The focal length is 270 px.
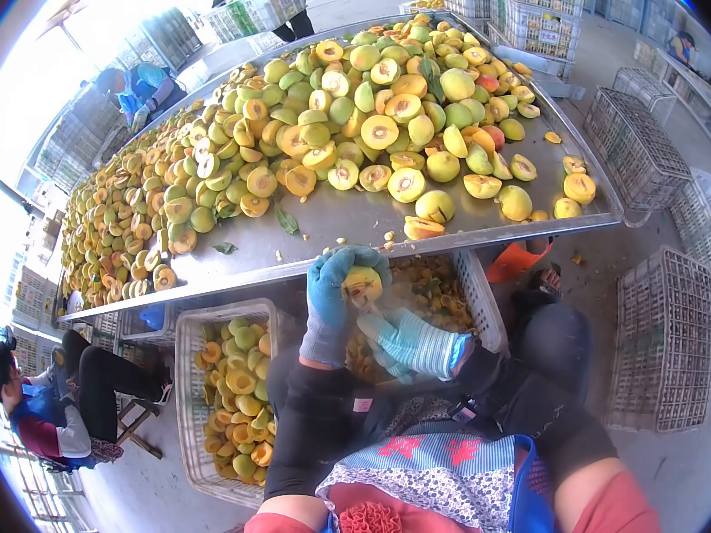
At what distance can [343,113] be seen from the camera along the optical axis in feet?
1.509

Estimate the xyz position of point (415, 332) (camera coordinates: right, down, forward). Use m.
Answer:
(0.066, 0.073, 0.295)

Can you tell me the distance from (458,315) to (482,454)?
1.459 ft

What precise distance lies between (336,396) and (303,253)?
9.72 inches

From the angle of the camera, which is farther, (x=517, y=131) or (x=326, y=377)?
(x=517, y=131)

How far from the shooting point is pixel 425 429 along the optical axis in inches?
13.47

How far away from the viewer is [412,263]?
781 millimetres

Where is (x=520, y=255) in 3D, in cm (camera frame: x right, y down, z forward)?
(36.9, -2.9, 53.2)

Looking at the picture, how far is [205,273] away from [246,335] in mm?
202

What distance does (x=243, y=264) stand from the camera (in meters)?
0.507

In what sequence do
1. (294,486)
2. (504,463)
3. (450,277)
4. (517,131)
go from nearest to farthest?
(504,463) → (294,486) → (517,131) → (450,277)

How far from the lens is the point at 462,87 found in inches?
15.73

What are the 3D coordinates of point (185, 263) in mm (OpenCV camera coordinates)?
(-408, -11, 563)

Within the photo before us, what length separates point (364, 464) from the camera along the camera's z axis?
248 mm

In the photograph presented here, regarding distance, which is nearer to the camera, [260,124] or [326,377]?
[326,377]

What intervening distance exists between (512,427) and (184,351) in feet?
2.617

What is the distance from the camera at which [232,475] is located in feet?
1.851

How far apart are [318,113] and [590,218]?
506mm

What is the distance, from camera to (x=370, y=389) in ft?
1.142

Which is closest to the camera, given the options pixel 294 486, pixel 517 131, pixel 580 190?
pixel 294 486

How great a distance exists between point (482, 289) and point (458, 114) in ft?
1.124

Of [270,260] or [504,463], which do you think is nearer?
[504,463]

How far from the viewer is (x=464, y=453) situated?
22.6 centimetres
